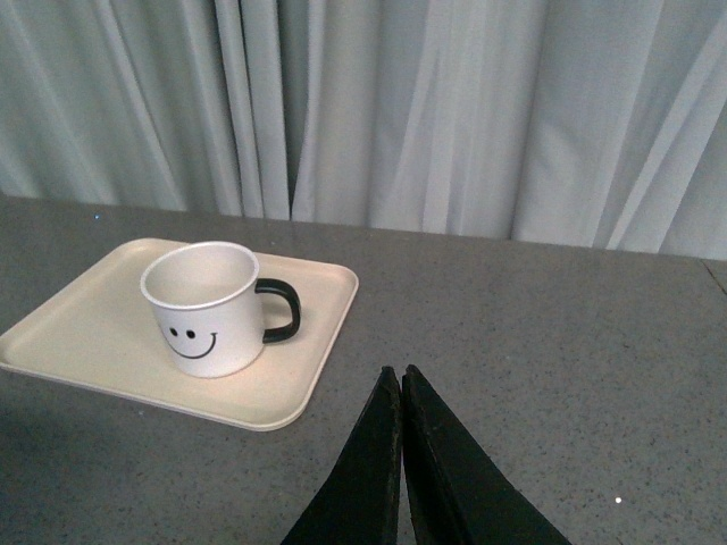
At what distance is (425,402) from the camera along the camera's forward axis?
0.275 feet

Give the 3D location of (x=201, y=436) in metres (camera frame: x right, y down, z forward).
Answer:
(-0.126, 0.123, 0.350)

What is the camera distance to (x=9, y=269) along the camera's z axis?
1.810 feet

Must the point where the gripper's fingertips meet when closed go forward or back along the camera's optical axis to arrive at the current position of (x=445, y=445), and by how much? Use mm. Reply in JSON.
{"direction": "back", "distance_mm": 27}

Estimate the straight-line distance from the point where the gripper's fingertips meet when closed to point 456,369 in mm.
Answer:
322

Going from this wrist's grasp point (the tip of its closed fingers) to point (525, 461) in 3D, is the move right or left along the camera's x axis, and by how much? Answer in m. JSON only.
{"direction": "right", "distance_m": 0.111}

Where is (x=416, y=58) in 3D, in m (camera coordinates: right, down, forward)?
(0.053, -0.224, 0.459)

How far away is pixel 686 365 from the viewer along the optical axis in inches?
16.16

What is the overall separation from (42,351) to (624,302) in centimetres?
59.4

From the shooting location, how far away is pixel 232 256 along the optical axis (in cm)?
41.2

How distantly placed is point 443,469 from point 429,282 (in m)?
0.46

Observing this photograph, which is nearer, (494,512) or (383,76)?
(494,512)

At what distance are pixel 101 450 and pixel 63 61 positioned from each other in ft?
1.70

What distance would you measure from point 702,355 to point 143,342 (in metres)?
0.53

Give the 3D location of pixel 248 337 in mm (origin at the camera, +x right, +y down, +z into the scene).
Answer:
(-100, 52, 390)

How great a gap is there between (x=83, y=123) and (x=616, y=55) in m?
0.66

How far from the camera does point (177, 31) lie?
523mm

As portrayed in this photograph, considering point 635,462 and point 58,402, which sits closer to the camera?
point 635,462

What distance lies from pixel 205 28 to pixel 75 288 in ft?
1.08

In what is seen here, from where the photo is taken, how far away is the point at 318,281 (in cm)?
52.1

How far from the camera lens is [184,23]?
19.72 inches

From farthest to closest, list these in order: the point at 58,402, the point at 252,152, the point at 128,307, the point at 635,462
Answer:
the point at 252,152
the point at 128,307
the point at 58,402
the point at 635,462

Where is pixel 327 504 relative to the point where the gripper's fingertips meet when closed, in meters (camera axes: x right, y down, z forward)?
(-0.013, 0.008, -0.039)

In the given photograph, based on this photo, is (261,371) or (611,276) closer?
(261,371)

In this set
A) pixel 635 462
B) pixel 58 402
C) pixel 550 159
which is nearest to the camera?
pixel 635 462

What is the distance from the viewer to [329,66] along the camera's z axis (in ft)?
1.67

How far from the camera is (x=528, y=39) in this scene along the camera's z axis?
473 millimetres
